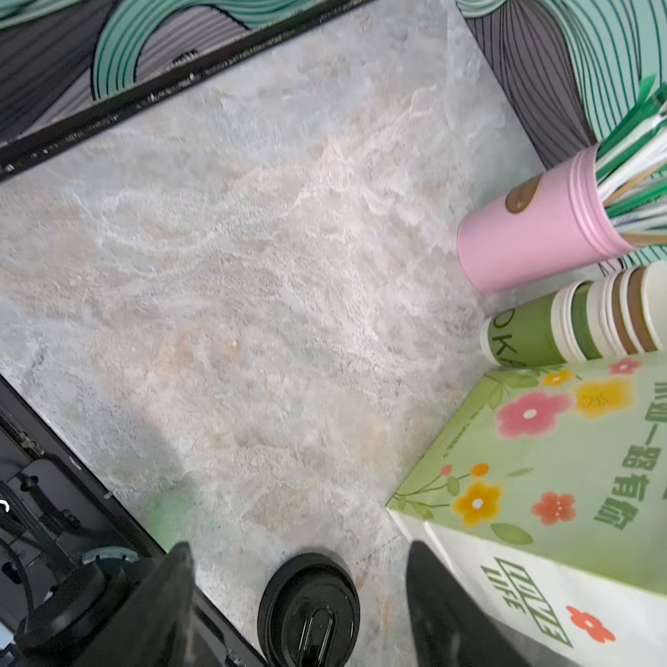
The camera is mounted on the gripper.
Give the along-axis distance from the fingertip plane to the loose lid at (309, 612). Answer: ~4.5 inches
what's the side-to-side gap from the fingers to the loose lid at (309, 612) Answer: 0.3 inches to the right
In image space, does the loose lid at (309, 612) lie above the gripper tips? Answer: no
